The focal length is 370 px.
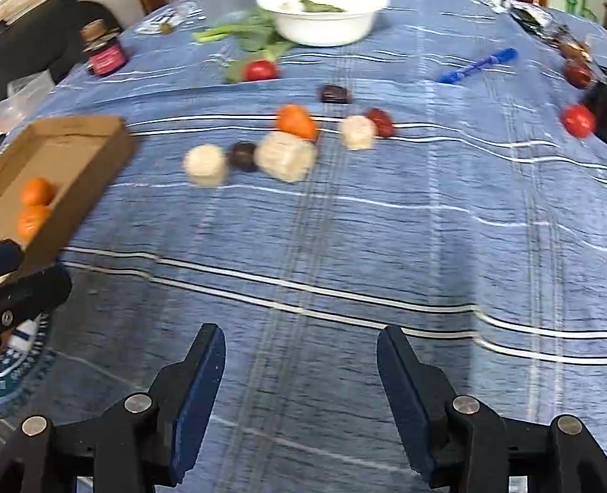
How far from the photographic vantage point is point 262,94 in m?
0.33

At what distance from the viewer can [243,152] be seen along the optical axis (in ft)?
0.86

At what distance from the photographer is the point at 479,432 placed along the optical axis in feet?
0.21

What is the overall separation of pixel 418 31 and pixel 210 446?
1.529 ft

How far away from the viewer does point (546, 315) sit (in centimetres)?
17.4

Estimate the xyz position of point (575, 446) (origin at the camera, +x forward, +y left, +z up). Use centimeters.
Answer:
(5.4, -5.9, -4.3)

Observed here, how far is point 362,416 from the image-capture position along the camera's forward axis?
0.540ft

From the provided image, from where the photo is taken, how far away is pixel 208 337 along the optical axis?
0.335 ft

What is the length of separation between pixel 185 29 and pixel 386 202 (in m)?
0.50

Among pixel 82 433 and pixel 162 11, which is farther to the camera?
pixel 162 11

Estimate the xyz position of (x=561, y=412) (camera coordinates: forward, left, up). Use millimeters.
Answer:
(142, -134, -87)

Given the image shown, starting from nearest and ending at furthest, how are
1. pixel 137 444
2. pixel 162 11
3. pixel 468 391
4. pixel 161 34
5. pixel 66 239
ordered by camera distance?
pixel 137 444
pixel 468 391
pixel 66 239
pixel 161 34
pixel 162 11

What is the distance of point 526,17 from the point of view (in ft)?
1.22

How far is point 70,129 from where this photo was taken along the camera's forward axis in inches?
13.31

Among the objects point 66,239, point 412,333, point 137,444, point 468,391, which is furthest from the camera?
point 66,239

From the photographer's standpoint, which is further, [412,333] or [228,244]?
[228,244]

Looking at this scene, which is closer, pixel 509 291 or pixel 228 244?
pixel 509 291

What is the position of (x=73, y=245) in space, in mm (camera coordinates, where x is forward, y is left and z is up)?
(265, 193, -1)

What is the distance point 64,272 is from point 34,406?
13.6 centimetres

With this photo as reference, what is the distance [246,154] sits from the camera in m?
0.26

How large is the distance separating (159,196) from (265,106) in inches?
4.97

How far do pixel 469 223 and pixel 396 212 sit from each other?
4.9 cm

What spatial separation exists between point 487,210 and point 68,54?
1431mm
